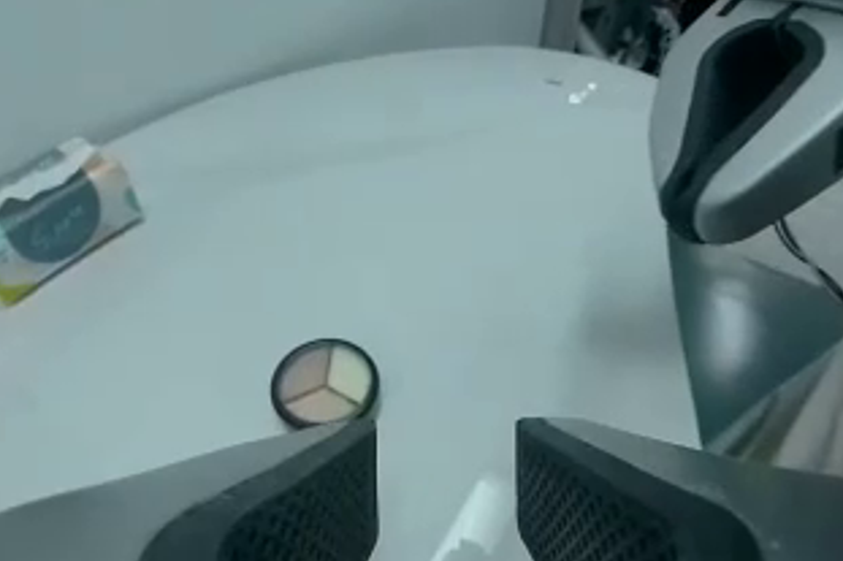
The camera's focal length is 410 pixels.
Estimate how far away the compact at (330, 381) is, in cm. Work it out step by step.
Real size ~ 4.8 cm
Edge pixels: (272, 390), (377, 374)
Size in pixels = sqrt((377 - 272)**2 + (390 - 374)**2) = 106 px
Distance from the camera = focal length * real size / size in pixels = 410 * 4.8 / 106 = 18.6 cm
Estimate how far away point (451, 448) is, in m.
0.17
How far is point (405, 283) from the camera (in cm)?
25.0
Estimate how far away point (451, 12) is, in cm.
92.6
